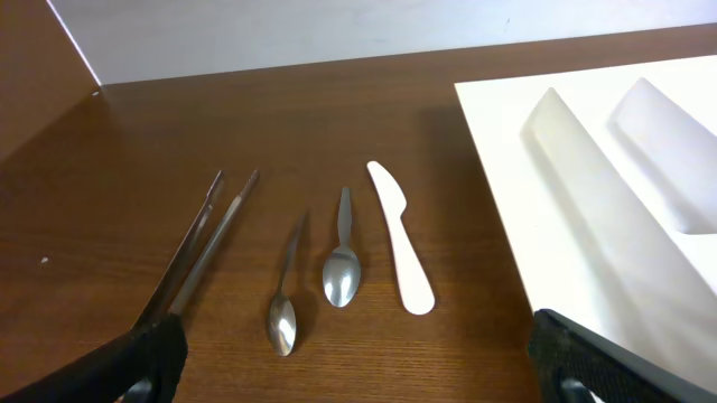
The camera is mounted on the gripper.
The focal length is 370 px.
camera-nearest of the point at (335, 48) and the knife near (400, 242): knife near (400, 242)
